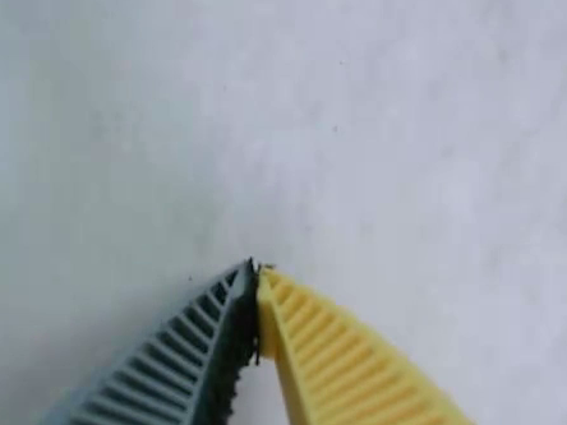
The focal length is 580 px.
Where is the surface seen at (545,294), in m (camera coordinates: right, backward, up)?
(0.060, -0.132, -0.019)

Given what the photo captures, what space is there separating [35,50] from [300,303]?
97mm

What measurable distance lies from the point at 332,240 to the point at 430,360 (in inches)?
1.39

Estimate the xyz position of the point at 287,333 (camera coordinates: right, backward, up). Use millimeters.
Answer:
(1, -106, -22)

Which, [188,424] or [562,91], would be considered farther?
[562,91]

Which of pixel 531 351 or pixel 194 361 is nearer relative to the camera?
pixel 194 361

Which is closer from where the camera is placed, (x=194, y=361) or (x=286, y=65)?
(x=194, y=361)

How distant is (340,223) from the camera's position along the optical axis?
0.451 feet

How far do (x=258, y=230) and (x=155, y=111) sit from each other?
0.040m

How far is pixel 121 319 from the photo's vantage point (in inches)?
5.57

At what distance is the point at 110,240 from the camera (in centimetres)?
14.4

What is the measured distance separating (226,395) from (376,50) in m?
0.088

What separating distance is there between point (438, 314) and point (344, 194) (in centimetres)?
3.5

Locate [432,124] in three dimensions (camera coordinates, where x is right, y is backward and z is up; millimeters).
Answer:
(36, -137, 21)

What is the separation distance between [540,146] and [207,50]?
85mm

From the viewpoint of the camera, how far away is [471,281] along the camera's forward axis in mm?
134

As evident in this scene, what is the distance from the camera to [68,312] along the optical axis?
5.63 inches

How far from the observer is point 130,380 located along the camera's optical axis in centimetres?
9.5

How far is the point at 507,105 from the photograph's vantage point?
0.136 m

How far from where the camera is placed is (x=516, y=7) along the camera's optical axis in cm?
13.8

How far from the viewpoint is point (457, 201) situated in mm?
135
